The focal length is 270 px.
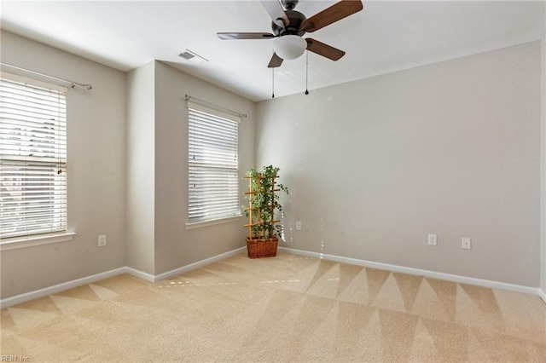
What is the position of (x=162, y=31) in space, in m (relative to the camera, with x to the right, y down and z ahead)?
(-1.04, -1.42, 2.53)

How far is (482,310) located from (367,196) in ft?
5.51

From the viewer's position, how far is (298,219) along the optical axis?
167 inches

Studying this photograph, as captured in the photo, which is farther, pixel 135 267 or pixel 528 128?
pixel 135 267

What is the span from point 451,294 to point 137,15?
3.94 m

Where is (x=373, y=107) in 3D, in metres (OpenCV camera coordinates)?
(1.34, -0.99, 3.59)

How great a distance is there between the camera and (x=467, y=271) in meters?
3.00

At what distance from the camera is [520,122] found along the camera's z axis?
2.76m

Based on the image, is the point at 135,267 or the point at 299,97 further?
the point at 299,97

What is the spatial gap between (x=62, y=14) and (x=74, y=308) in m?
2.57

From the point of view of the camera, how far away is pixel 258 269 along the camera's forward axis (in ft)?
11.5

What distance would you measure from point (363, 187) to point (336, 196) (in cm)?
41

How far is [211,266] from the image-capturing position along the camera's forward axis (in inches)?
143

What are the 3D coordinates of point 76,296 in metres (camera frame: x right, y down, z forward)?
(-1.98, 1.15, 2.69)

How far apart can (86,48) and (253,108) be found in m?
2.49

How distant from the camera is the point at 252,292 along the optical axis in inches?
109

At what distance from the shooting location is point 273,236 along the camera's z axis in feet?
14.1

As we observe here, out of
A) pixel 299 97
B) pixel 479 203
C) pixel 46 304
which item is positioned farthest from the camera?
pixel 299 97

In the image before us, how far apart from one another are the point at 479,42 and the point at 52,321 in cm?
474

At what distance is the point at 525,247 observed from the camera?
2746 millimetres

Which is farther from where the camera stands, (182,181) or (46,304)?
(182,181)

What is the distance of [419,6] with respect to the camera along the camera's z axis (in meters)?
2.18

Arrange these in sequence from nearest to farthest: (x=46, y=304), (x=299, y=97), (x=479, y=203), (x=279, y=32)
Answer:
(x=279, y=32) < (x=46, y=304) < (x=479, y=203) < (x=299, y=97)
